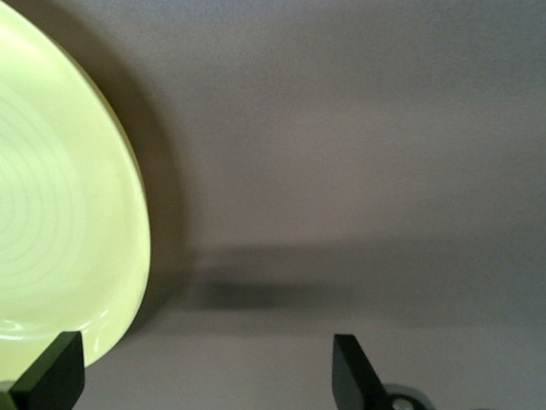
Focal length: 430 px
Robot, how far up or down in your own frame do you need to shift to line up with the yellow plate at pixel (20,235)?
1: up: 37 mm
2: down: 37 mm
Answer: 1
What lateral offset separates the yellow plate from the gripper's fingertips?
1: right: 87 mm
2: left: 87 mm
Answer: 2
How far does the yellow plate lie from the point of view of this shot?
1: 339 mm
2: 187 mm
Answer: 2
